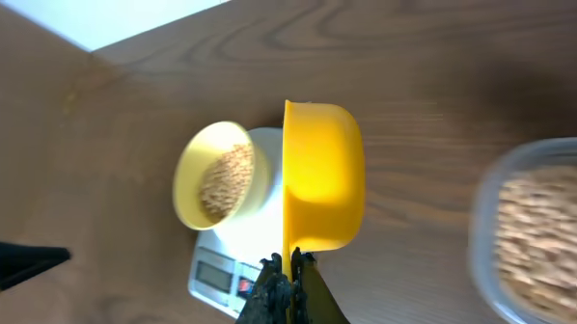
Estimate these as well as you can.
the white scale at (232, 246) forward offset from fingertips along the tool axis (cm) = 22.6
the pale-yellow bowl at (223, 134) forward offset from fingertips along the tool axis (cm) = 27.3
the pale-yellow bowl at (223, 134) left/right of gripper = left
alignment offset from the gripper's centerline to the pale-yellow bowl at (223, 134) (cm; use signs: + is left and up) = [+6.7, -3.9]
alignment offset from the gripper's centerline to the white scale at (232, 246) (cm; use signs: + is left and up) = [+5.8, -16.1]
